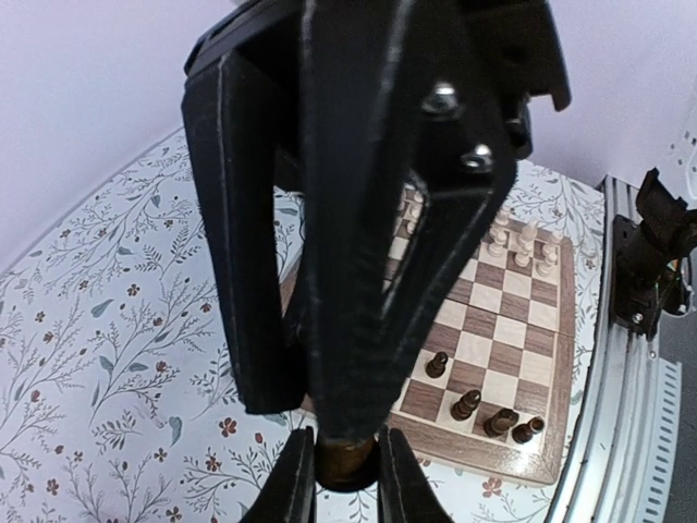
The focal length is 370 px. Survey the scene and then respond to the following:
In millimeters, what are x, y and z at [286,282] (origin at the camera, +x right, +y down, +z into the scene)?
(-56, 26, 355)

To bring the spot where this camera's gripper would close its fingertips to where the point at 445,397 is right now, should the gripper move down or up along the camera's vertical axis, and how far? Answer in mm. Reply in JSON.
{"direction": "down", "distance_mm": 62}

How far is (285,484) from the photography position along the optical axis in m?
0.066

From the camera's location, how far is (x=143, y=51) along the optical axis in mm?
498

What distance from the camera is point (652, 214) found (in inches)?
12.10

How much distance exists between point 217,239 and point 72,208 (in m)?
0.582

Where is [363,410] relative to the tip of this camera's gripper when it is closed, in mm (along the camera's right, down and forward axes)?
(3, -23, -29)

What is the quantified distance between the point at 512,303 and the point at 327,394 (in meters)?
0.321

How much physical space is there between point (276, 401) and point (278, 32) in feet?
0.255

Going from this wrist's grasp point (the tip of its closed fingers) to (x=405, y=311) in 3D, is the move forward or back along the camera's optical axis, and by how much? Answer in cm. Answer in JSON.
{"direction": "back", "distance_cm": 1.8}

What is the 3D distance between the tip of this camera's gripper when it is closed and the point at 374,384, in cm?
4.0

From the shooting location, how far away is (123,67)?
1.574ft

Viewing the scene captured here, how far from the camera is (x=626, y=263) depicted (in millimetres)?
371

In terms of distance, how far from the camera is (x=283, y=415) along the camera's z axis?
29.4 centimetres

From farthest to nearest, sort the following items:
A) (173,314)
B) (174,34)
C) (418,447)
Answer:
(174,34) > (173,314) > (418,447)

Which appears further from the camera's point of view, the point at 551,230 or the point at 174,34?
the point at 174,34

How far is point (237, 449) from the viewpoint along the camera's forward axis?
27.3 centimetres

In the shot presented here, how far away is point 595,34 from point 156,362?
0.702m

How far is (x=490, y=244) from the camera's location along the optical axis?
38.0cm

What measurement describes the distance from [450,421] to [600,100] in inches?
20.67

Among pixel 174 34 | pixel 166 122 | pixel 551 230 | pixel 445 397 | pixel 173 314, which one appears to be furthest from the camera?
pixel 166 122

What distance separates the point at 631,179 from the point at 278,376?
27.26 inches

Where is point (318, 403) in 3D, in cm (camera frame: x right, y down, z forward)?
(-0.5, 2.6, 6.1)

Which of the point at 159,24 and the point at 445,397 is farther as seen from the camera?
the point at 159,24

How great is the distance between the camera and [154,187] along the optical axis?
496mm

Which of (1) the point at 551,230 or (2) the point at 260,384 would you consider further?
(1) the point at 551,230

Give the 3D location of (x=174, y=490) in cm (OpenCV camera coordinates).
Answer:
(-14.2, 19.5, 24.4)
